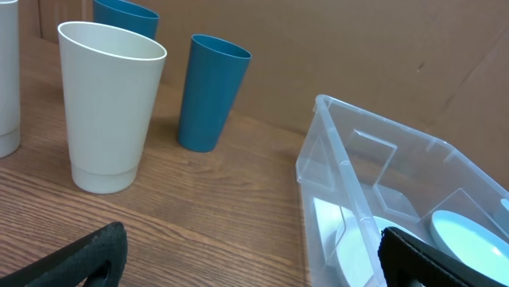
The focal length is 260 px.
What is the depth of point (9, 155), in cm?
29.1
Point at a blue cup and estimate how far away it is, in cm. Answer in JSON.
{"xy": [218, 64], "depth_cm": 34.0}
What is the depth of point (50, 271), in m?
0.061
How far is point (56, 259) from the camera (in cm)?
6.5
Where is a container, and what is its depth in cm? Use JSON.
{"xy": [382, 174], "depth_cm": 51.2}
